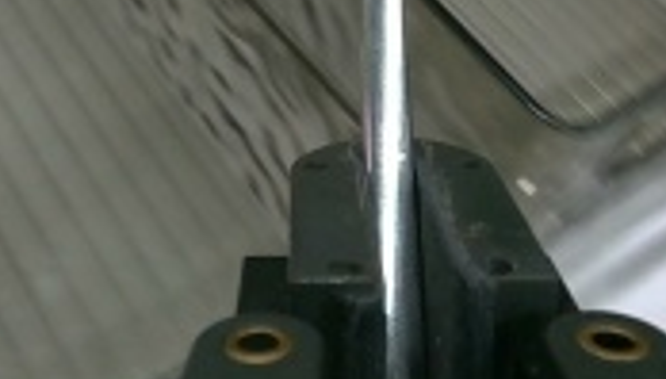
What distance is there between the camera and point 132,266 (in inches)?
9.19

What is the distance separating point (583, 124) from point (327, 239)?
11.6 cm

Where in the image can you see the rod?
(380, 40)

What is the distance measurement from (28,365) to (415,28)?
0.433ft

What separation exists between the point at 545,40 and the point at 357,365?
25.0cm

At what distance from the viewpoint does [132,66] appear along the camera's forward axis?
27.1 centimetres

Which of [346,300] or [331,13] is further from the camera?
[331,13]

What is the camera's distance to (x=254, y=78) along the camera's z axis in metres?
0.21

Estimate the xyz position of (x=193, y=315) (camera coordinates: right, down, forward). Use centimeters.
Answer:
(-3.8, 3.4, 22.8)

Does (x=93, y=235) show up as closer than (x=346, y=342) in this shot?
No

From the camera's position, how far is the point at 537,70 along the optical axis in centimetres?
29.5

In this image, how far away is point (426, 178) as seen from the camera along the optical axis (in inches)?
4.03

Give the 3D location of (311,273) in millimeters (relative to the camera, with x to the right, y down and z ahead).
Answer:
(-2, 8, 81)

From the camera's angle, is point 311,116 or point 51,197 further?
point 51,197

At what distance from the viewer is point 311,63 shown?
18.6 centimetres

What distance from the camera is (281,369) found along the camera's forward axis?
0.07 meters

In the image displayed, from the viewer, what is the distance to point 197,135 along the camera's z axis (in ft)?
0.85

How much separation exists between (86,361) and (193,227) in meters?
0.05
